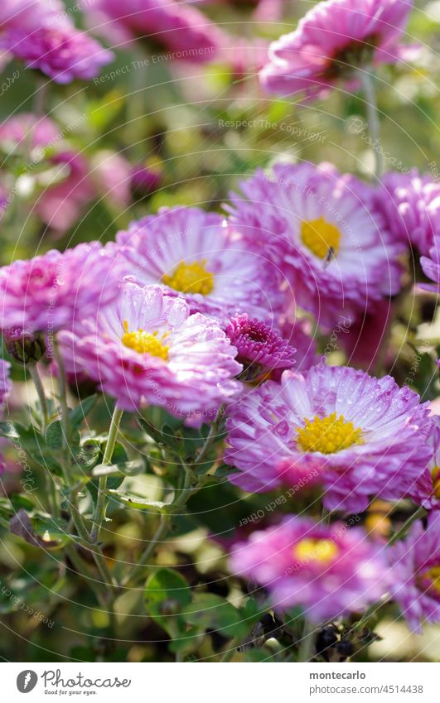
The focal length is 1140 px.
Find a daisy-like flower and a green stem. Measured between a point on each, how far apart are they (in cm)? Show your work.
Daisy-like flower: at (331, 435), depth ≈ 31.3 cm
Green stem: at (103, 479), depth ≈ 30.0 cm
Difference in the image plane ≈ 6.2 cm
Depth difference = 31.3 - 30.0 = 1.3 cm
Straight-line distance = √(difference in the image plane² + depth difference²) = √(6.2² + 1.3²) = 6.3 cm
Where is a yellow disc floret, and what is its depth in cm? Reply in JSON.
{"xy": [328, 434], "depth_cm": 31.4}
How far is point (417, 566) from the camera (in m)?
0.304
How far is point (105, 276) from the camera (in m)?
0.282
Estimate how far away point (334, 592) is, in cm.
27.8
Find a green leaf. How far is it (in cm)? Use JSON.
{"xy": [215, 615], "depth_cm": 31.6}
